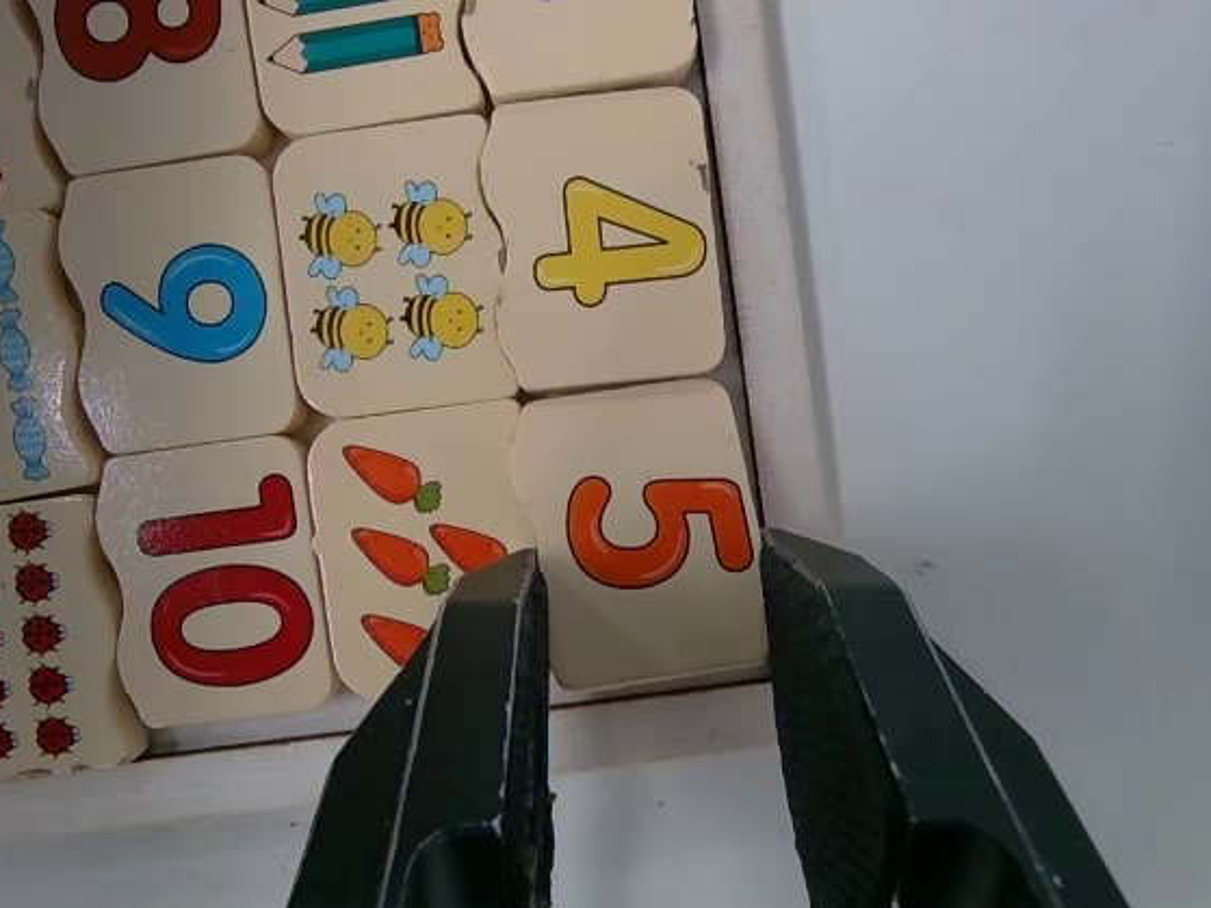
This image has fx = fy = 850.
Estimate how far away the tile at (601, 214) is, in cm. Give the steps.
Real span ≈ 3.7 cm
Edges: (590, 98), (617, 383)
Span in the image = sqrt((617 - 590)^2 + (383 - 98)^2) = 286 px
Distance from the camera = focal length * real span / span in the image = 850 * 3.7 / 286 = 11.0 cm
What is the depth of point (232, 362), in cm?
11.1
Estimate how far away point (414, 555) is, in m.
0.111
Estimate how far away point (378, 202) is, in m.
0.110
